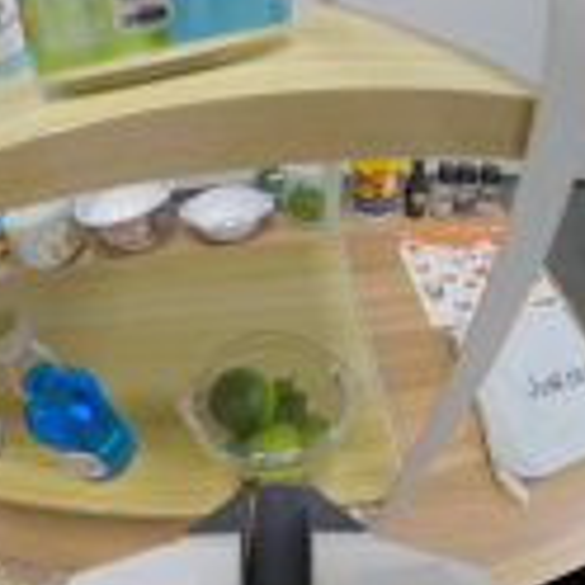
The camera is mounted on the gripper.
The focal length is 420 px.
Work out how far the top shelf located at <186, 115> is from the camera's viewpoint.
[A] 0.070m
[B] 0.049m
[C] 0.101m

[B]

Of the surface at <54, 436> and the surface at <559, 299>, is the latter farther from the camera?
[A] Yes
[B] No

[A]

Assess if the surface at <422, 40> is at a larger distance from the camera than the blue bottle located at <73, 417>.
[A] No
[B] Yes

[A]

